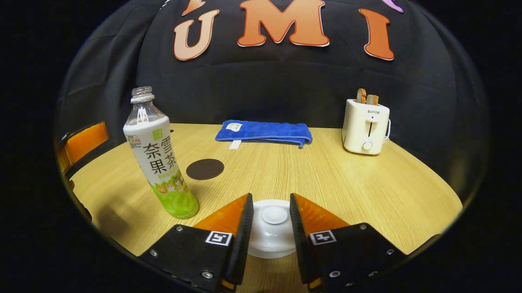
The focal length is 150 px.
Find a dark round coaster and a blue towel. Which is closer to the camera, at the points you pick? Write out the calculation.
Dark round coaster: at (206, 168), depth: about 31.8 cm
Blue towel: at (238, 130), depth: about 55.7 cm
Depths: 31.8 < 55.7
Closer: dark round coaster
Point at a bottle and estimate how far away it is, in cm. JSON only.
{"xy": [147, 127], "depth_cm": 10.1}
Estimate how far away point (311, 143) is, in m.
0.49
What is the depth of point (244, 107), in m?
0.65
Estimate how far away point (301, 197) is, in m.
0.13
